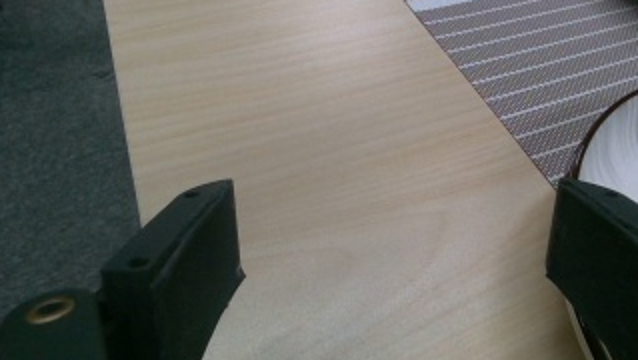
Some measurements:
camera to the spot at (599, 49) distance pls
Roughly 23.6 centimetres.
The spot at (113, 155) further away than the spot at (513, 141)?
Yep.
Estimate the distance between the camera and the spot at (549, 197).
Roughly 18.2 centimetres.
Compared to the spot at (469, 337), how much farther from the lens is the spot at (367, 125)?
Roughly 5.4 centimetres.
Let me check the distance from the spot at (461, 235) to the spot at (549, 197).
Roughly 4.6 centimetres.
